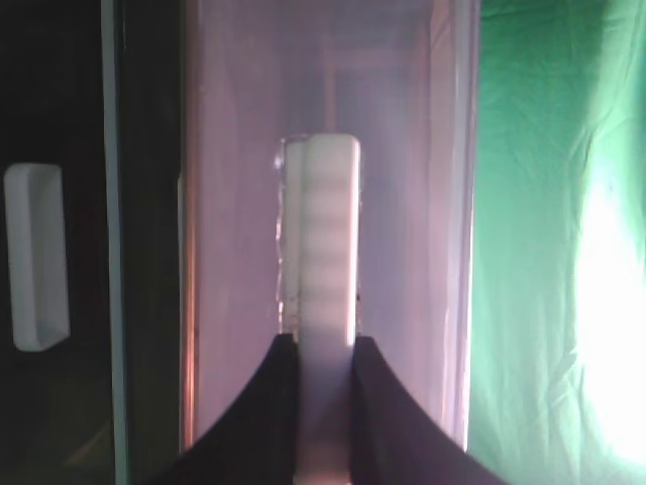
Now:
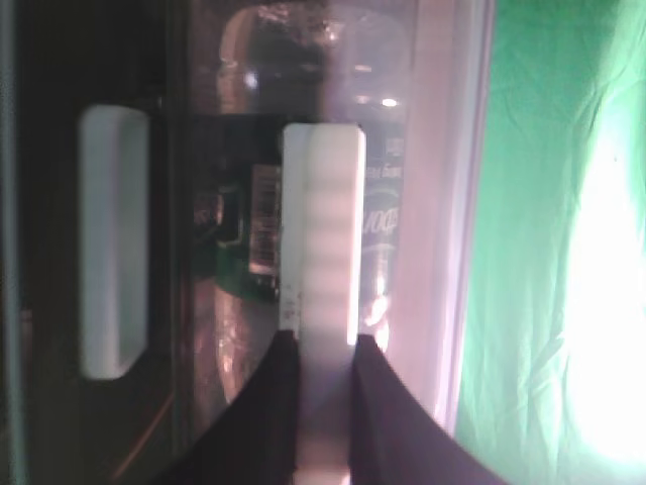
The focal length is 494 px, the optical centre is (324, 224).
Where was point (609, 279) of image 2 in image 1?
[614, 297]
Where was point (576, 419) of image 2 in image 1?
[595, 430]
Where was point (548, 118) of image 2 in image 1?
[546, 156]
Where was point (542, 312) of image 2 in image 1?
[555, 330]
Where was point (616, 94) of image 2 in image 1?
[606, 132]
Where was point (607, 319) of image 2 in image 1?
[616, 335]
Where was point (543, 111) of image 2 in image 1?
[541, 150]
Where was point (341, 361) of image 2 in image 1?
moved
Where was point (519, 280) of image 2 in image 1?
[531, 301]
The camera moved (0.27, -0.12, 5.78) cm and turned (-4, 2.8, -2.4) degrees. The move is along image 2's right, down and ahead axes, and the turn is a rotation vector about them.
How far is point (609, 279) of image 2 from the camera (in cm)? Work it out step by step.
In image 1: (614, 297)
Lens distortion: small
Corrected for the turn = (614, 297) rotated by (4, -2.8, 2.4) degrees = (578, 272)
Disparity in x = 578 − 609 = -31 px
Pixels from centre = 578 − 324 = 254 px
Depth = (focal length × move right − pixels from centre × move ahead) / disparity = (494 × 0.27 − 254 × 5.78) / (-31) = (133.38 − 1468.12) / (-31) = -1334.74 / (-31) = 43.1 cm
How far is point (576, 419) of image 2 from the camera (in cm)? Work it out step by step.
In image 1: (595, 430)
Lens distortion: small
Corrected for the turn = (595, 430) rotated by (4, -2.8, 2.4) degrees = (550, 396)
Disparity in x = 550 − 576 = -26 px
Pixels from centre = 550 − 324 = 226 px
Depth = (focal length × move right − pixels from centre × move ahead) / disparity = (494 × 0.27 − 226 × 5.78) / (-26) = (133.38 − 1306.28) / (-26) = -1172.9 / (-26) = 45.1 cm
